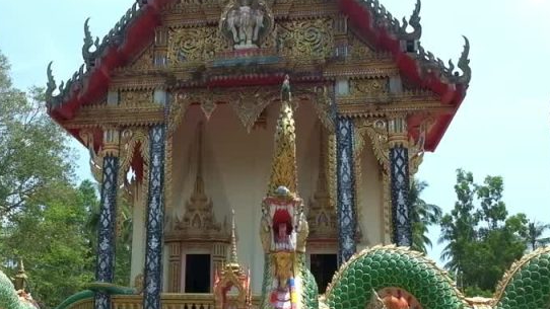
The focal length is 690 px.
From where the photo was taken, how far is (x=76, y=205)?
23569mm

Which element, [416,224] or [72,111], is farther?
[416,224]

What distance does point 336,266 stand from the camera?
1553 centimetres

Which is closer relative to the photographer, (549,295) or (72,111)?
(549,295)

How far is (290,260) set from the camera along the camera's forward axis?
548 cm

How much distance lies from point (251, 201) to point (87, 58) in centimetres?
506

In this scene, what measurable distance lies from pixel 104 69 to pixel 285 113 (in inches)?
385

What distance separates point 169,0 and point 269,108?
3.40 meters

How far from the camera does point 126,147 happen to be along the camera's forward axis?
14303mm

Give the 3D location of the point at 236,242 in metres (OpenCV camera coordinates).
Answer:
(-0.87, 2.02, 15.73)

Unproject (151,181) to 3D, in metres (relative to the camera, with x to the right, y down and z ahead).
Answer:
(-2.52, 0.56, 13.90)

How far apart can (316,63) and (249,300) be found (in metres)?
5.17

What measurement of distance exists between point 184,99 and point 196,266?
157 inches

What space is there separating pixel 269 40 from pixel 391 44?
7.90 feet

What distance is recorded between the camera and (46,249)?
859 inches

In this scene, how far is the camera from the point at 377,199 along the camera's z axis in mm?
15947

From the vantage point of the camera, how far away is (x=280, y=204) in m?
5.26

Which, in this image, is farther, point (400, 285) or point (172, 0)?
point (172, 0)

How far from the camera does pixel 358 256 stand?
6.80 m

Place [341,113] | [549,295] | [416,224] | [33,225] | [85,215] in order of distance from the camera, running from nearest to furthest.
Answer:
[549,295] → [341,113] → [33,225] → [85,215] → [416,224]

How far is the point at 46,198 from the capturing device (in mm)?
22052

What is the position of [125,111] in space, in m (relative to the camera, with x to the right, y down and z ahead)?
(-3.19, -0.92, 14.49)

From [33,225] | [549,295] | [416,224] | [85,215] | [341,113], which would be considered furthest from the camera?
[416,224]
